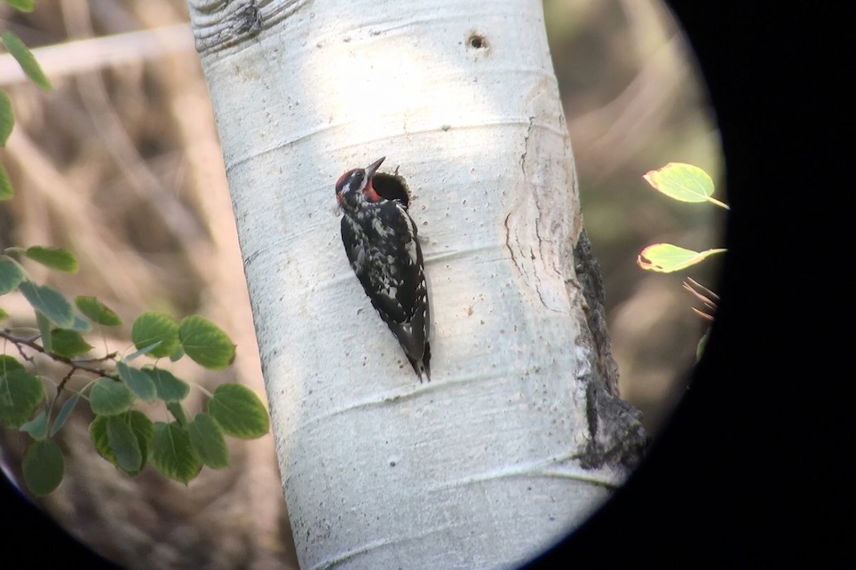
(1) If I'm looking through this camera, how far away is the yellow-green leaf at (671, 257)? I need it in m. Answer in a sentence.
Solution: Looking through the camera, the yellow-green leaf at (671, 257) is about 1.146 metres away.
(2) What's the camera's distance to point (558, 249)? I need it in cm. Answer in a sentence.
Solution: Point (558, 249) appears at a camera distance of 115.8 centimetres.
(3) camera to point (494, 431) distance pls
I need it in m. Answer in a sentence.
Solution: The camera is separated from point (494, 431) by 1.068 metres.
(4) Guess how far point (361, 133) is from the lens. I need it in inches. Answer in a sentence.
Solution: The range from the camera to point (361, 133) is 44.1 inches.
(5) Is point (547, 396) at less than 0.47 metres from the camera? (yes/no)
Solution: No
